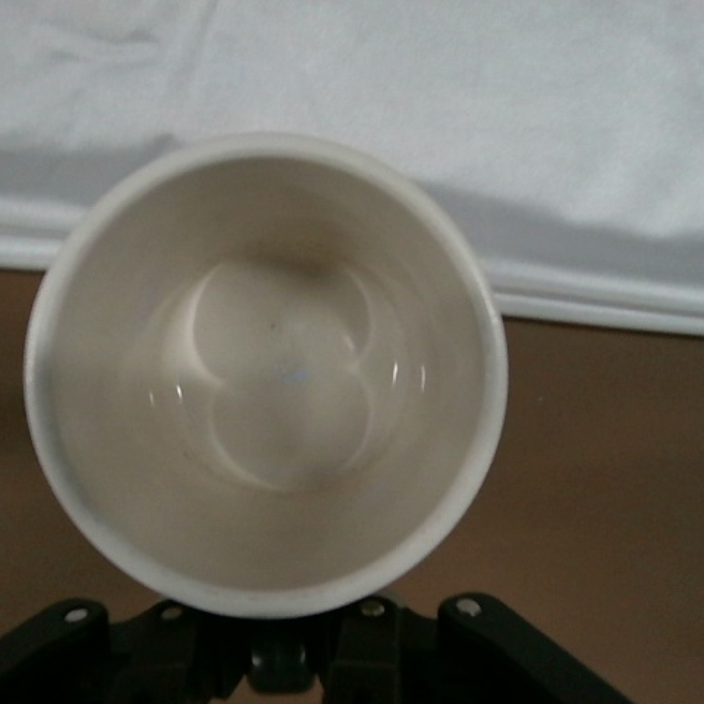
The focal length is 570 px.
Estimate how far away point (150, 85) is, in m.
0.27
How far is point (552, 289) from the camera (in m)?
0.27
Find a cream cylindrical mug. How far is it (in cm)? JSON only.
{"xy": [266, 377], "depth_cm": 18.3}
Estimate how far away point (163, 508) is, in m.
0.14
